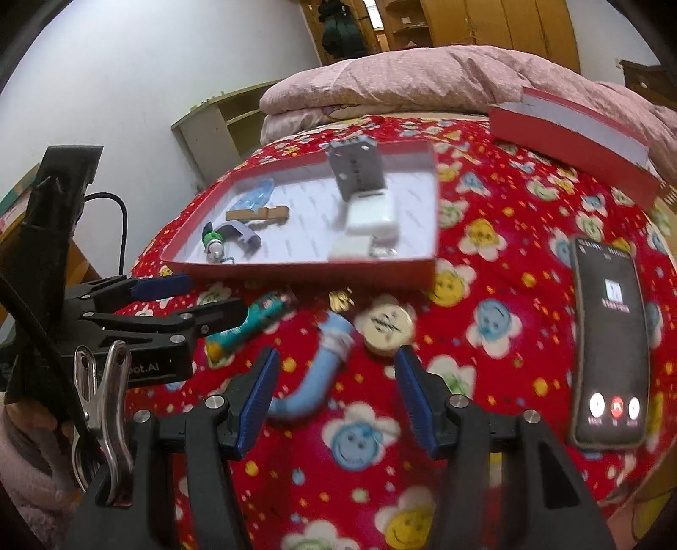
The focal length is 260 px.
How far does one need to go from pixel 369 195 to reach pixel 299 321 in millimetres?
118

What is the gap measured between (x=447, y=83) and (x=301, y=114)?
464 mm

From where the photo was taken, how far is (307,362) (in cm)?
16.1

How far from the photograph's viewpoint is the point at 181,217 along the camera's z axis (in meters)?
0.38

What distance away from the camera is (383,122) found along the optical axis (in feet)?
1.51

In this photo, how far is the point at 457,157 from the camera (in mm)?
252

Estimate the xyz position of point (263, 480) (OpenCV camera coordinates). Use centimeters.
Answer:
(-4.5, 11.6, 11.8)

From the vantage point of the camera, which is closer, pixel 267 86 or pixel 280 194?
pixel 280 194

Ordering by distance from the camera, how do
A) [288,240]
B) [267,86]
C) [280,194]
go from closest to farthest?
1. [288,240]
2. [280,194]
3. [267,86]

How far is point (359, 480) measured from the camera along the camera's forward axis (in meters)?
0.11

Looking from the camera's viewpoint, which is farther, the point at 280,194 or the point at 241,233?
the point at 280,194

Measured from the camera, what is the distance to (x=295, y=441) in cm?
13.1

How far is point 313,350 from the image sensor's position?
16.6 cm

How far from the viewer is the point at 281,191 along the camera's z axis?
310 millimetres

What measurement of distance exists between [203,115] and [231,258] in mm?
1366

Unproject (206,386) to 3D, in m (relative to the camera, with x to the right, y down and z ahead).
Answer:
(-0.100, 0.077, 0.169)

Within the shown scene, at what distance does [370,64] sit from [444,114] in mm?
320
